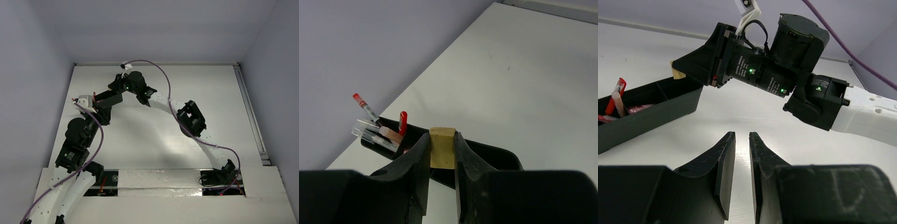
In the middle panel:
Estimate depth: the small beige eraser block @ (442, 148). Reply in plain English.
In camera coordinates, the small beige eraser block @ (442, 148) has a depth of 14.2 centimeters.
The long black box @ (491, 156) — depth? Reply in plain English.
The long black box @ (491, 156) has a depth from the camera of 17.8 centimeters.
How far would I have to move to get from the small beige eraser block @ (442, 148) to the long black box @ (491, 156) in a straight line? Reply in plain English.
Measured in 3D, the distance from the small beige eraser block @ (442, 148) to the long black box @ (491, 156) is 6.0 centimeters.
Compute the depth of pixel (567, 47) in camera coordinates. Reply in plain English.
Pixel (567, 47) sits 29.7 centimeters from the camera.
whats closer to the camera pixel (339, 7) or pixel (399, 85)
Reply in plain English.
Weighing pixel (339, 7) against pixel (399, 85) for camera distance, the nearer is pixel (339, 7).
